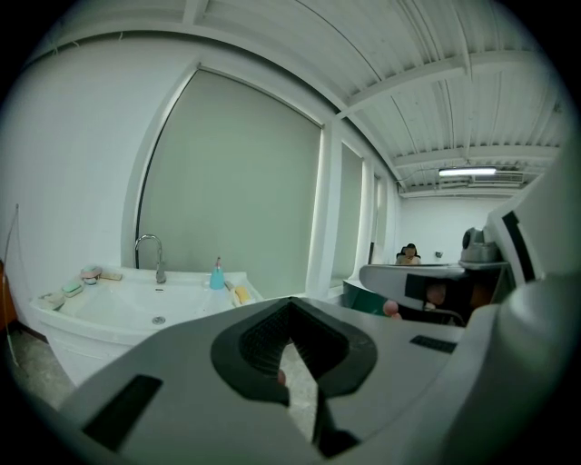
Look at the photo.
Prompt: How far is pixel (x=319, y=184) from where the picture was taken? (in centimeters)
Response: It's 148.2cm away.

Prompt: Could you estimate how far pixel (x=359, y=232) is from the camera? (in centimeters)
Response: Somewhere near 203.3cm.

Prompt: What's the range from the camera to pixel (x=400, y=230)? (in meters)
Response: 3.247m, roughly.

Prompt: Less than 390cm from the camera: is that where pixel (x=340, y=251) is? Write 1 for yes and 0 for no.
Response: 1

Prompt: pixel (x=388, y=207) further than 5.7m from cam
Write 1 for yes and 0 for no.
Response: 0

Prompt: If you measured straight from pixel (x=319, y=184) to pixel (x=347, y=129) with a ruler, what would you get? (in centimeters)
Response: I'd say 100.4cm.

